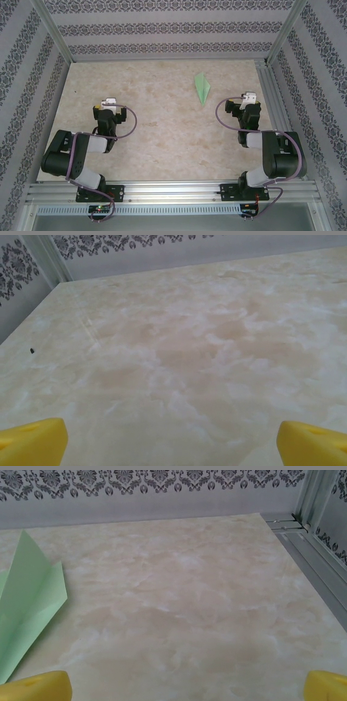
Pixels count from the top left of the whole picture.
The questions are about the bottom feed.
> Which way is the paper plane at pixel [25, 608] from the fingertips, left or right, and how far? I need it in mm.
left by 168
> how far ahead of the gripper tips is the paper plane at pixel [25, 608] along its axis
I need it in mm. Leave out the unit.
147
